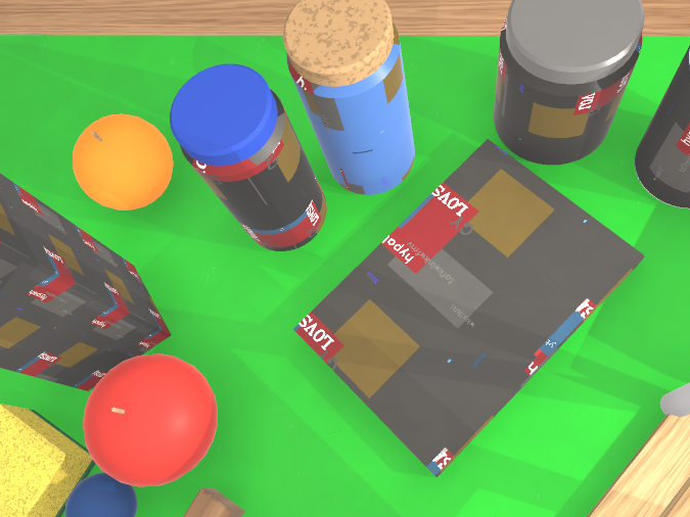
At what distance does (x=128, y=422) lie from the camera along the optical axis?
14.21 inches

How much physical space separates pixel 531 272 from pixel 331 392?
0.15m

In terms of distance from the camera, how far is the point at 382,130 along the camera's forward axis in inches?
15.25

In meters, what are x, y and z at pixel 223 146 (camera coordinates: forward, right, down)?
(0.331, -0.064, -0.058)

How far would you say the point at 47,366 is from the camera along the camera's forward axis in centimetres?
39.3

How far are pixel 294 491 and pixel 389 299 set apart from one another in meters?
0.14

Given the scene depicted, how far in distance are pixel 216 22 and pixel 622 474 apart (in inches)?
50.99

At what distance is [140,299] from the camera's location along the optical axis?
0.44 metres

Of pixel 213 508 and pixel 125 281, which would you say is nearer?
pixel 213 508

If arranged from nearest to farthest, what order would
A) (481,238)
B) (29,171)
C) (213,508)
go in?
(213,508), (481,238), (29,171)

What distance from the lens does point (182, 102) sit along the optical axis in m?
0.34

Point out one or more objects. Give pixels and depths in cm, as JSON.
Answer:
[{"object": "ball", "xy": [100, 509], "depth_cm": 38.1}, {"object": "jar", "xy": [353, 85], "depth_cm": 34.4}]

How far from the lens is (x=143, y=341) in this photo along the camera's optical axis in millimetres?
439

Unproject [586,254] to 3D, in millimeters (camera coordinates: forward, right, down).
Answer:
(410, 156, -2)

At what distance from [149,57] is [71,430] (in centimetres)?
31.4

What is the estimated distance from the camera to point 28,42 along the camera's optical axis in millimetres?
580

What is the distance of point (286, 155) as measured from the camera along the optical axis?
0.36m

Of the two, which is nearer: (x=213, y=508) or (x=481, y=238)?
(x=213, y=508)
